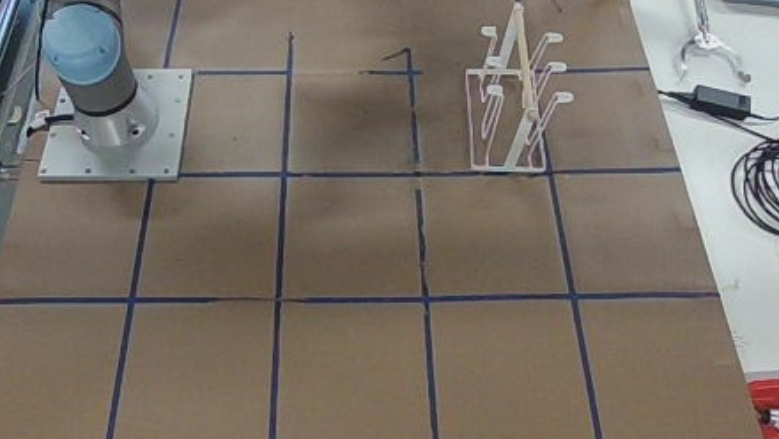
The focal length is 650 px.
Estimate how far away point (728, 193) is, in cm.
124.0
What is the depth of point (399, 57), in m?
1.31
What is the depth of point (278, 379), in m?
1.00
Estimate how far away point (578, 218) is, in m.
1.13
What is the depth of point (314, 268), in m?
1.09
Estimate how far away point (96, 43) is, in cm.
102.6
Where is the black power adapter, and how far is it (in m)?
(726, 101), 1.327 m
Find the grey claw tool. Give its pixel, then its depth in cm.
(703, 34), 141.8 cm
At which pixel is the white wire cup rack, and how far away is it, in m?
(503, 133), 1.202 m
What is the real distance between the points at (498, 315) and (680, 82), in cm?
71.2
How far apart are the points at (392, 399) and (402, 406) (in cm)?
1.9
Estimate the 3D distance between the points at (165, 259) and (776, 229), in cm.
109.7
